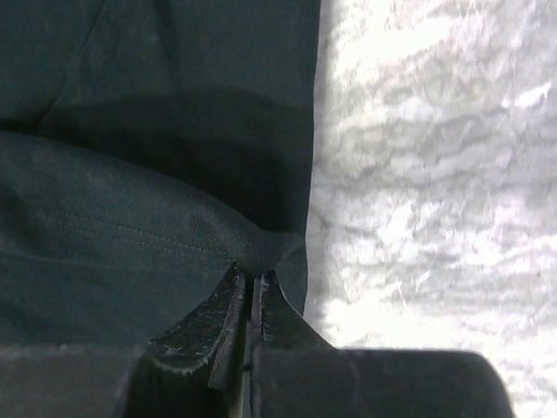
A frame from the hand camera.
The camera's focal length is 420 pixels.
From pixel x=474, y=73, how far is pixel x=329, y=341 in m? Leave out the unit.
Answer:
0.151
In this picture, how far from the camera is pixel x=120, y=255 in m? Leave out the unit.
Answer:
0.195
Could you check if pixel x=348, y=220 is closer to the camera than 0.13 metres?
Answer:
No.
